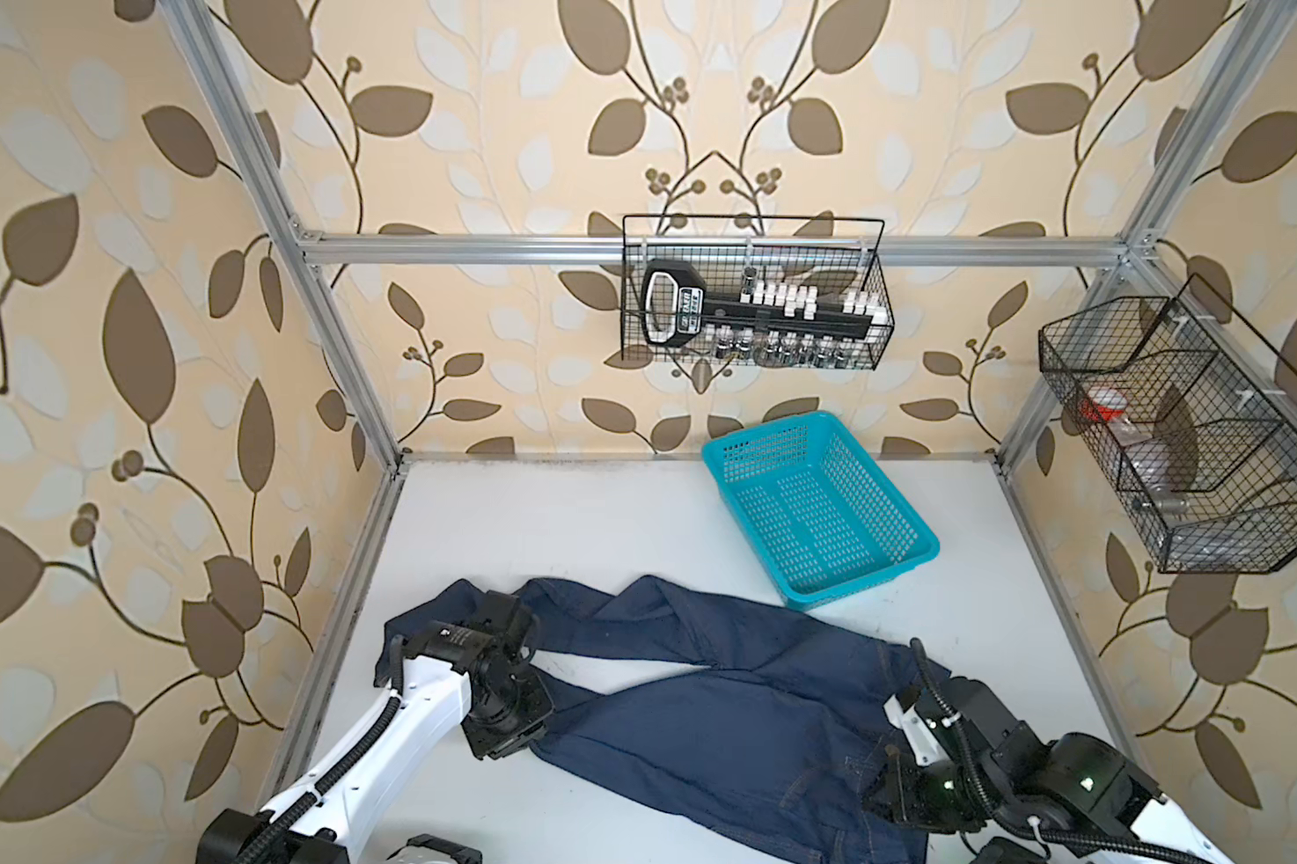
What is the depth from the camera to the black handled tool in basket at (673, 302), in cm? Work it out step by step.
True span ~ 11.8 cm
Opposite edges: (673, 257), (673, 347)
Span in the image = 347 - 257 = 90 px
Focal length ~ 650 px
Depth = focal length * true span / span in the image = 650 * 11.8 / 90 = 85.2 cm
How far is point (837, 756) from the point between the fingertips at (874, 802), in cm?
7.2
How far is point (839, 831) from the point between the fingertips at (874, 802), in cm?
8.1
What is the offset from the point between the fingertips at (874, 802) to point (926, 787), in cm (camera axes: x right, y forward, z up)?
1.9, -9.8, 5.8
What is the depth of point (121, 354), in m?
0.644
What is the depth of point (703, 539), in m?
1.107
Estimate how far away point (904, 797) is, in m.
0.635
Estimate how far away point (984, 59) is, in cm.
76.7
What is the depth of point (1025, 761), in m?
0.556
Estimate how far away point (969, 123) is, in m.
0.818
